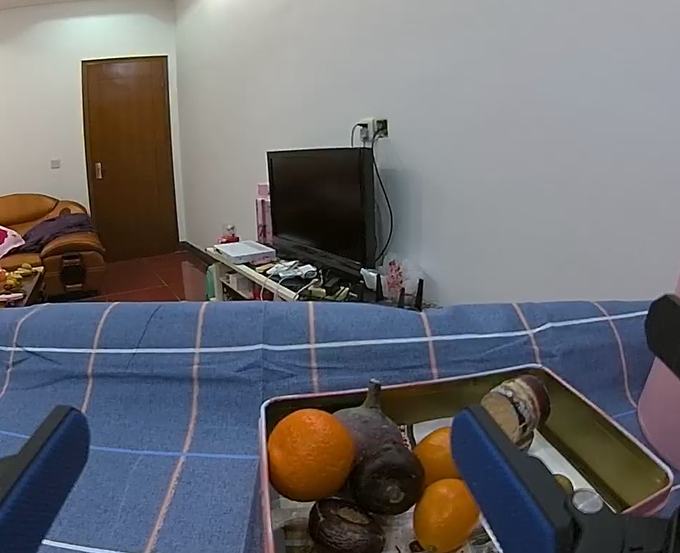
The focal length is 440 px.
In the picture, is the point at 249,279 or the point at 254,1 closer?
the point at 249,279

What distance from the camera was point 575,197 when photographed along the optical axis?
41.19 inches

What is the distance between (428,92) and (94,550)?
1.54 metres

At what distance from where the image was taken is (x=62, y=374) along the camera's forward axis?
301 mm

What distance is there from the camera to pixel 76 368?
0.996ft

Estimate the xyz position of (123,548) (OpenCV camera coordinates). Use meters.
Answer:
(-0.106, 0.142, 0.175)

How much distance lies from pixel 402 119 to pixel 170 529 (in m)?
1.56

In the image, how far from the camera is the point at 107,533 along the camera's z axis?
18.3 cm

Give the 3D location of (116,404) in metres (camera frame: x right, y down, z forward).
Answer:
(-0.167, 0.098, 0.291)

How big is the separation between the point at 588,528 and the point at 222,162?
3.34 m

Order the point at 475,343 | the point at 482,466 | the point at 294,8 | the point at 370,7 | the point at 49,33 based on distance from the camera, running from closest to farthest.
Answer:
the point at 482,466 → the point at 475,343 → the point at 370,7 → the point at 294,8 → the point at 49,33

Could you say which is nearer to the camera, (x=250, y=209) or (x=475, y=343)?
(x=475, y=343)

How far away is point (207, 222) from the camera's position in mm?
3666

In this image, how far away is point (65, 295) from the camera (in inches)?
109.33

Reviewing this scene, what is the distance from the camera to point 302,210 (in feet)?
6.37

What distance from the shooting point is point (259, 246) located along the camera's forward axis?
2267 mm

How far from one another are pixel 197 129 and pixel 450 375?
3762mm

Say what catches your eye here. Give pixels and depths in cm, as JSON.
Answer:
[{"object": "black TV", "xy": [324, 204], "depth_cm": 180.4}, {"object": "wood door", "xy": [131, 154], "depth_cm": 385.8}]
